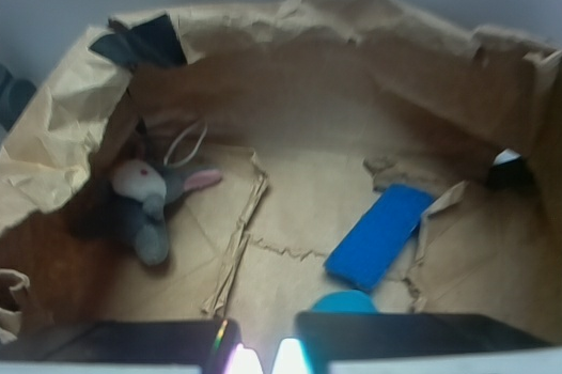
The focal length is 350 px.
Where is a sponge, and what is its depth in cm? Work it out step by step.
Location: (378, 236)
Opposite edges: (345, 282), (413, 188)
Apparent size = √((413 − 345)² + (282 − 188)²) = 116 px
Physical size ≈ 6.7 cm
Distance from the camera = focal length × physical size ÷ apparent size = 350 × 6.7 ÷ 116 = 20.2 cm
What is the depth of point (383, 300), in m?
0.200
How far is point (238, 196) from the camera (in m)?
0.226
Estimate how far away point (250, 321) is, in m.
0.200
